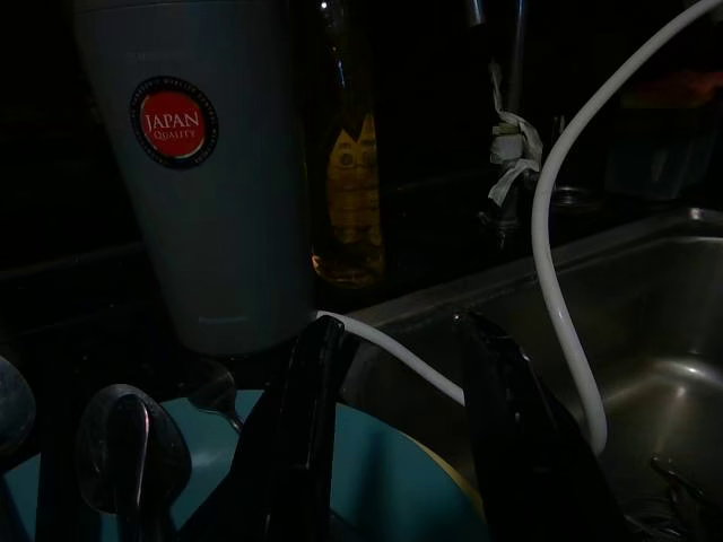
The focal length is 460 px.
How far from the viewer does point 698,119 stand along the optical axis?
20.68 inches

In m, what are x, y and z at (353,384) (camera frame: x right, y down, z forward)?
(-0.008, 0.090, 0.350)

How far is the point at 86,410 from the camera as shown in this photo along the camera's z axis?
0.220 meters

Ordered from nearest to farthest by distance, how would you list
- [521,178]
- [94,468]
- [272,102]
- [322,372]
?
[322,372] → [94,468] → [272,102] → [521,178]

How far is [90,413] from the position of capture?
0.714ft

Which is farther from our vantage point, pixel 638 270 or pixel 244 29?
pixel 638 270

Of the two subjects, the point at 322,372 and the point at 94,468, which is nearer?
the point at 322,372

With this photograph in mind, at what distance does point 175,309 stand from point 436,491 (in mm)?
215

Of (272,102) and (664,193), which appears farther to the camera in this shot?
(664,193)

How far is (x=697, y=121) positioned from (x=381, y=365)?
47.1 cm

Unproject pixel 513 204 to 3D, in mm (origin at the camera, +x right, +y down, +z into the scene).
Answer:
(163, -67, 498)

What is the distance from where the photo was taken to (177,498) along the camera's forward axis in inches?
7.96

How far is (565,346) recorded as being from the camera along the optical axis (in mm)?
275

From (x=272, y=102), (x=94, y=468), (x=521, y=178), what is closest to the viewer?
(x=94, y=468)

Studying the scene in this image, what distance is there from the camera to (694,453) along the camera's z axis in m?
0.517

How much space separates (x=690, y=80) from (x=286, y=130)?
0.497 m

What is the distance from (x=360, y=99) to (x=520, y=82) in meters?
0.188

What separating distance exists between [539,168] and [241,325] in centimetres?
32.2

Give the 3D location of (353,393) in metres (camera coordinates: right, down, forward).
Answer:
(-0.008, 0.096, 0.345)

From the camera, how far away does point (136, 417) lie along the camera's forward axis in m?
0.216

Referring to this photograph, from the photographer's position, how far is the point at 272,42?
25.8 cm

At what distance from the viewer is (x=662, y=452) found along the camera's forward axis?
520 mm

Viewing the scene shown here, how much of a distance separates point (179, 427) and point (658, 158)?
59.8 centimetres
